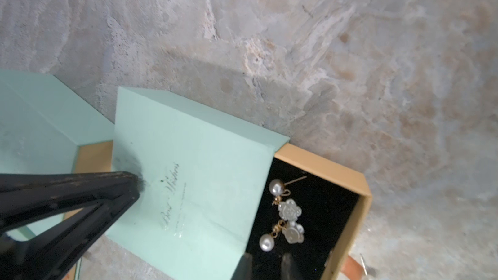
Q: In the direction the gripper is pointing, how far off is the earrings at <287, 213>, in cm?
A: about 2.2 centimeters
Q: what's the in-plane offset to the earrings at <287, 213> from the tool tip's line
Give it in cm.
A: 0.9 centimeters right and 1.0 centimeters up
